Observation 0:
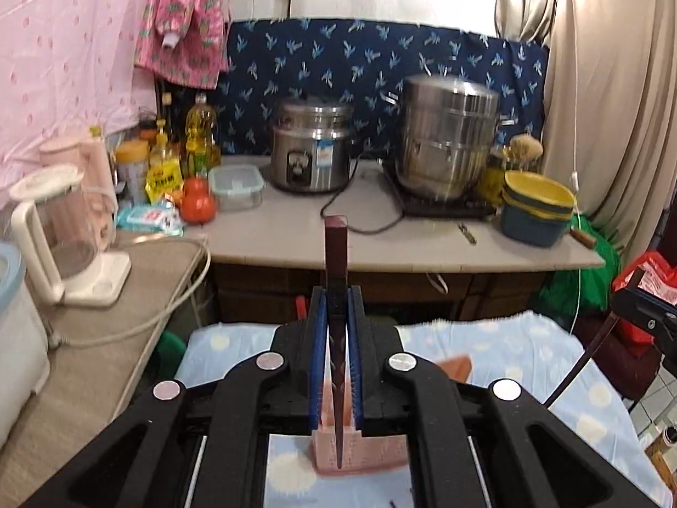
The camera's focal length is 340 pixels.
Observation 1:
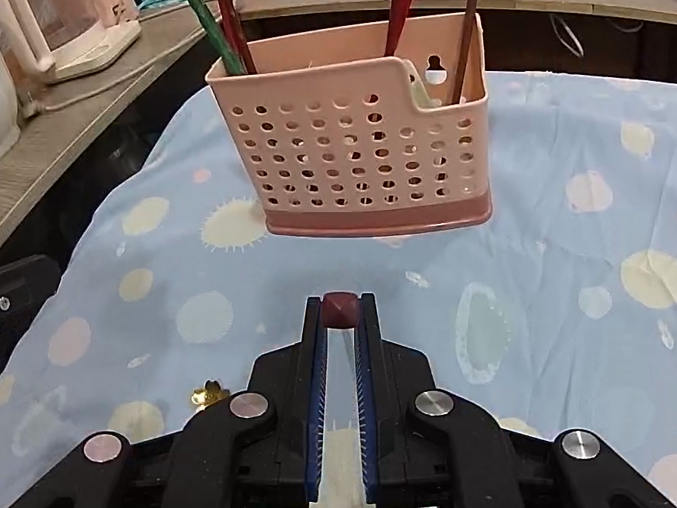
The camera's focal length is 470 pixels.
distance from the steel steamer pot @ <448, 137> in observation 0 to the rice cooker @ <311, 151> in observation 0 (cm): 37
